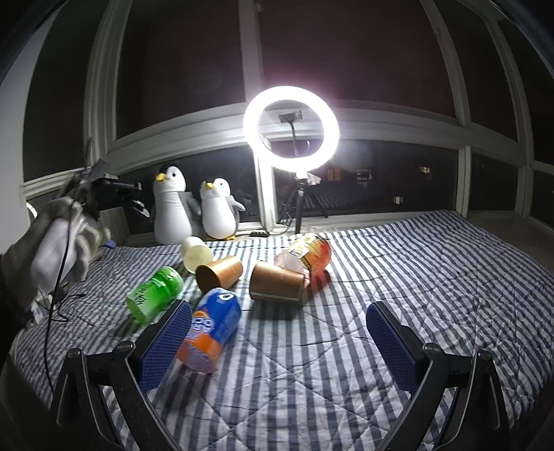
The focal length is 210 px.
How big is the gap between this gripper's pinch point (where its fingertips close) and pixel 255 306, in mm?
262

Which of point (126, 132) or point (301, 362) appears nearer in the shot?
point (301, 362)

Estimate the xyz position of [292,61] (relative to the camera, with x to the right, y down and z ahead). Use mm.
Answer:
(52, -639, 566)

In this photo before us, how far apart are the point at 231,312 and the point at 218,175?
595 millimetres

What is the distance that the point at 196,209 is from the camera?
0.696 m

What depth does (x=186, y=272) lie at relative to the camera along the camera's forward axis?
0.506 m

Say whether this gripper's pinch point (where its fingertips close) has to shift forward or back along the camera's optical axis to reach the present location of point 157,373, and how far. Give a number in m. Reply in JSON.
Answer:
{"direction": "back", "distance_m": 0.060}

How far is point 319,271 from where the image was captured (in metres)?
0.406

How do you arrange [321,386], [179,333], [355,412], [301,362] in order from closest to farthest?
1. [179,333]
2. [355,412]
3. [321,386]
4. [301,362]

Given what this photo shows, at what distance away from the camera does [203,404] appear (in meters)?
0.189

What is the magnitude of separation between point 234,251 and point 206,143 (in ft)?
1.276

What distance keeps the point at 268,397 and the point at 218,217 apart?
0.578 m

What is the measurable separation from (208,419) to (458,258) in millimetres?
596

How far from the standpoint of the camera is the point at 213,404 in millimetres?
191

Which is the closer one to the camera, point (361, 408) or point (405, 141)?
point (361, 408)

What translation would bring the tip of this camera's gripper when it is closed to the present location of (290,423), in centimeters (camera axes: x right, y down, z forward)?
(1.2, 15.9, 3.8)

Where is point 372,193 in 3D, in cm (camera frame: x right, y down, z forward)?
(37.2, -18.6, 77.1)

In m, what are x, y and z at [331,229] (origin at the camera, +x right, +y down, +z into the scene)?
(0.187, -0.042, 0.737)

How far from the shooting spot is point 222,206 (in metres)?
0.679

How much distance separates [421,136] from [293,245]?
69.2 centimetres

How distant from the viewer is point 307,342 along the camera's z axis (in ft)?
0.925

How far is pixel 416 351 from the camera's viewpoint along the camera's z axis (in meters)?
0.064

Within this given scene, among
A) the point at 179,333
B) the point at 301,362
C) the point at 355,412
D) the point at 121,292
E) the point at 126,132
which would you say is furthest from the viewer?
the point at 126,132

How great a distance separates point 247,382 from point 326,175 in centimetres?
70.6

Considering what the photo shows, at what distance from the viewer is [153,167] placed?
2.411ft

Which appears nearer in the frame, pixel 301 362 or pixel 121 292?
pixel 301 362

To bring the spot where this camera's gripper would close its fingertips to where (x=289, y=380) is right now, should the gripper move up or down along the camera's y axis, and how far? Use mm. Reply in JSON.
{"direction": "down", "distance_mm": 135}
